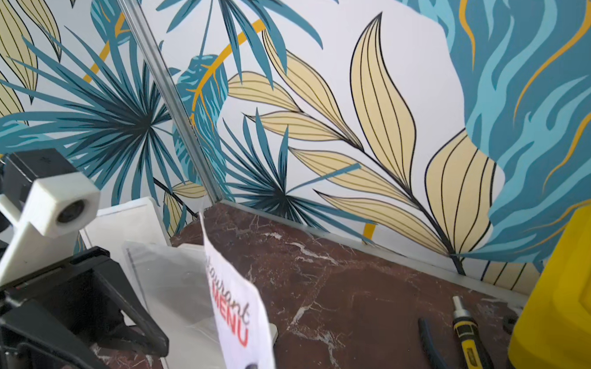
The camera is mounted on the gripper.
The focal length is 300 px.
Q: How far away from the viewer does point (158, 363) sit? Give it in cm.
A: 45 cm
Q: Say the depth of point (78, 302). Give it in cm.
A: 20 cm
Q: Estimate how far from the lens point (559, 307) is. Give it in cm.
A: 21 cm
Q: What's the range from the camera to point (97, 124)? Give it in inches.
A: 27 in
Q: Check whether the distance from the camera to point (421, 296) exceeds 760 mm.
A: nope
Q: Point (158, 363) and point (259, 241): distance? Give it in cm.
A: 30 cm
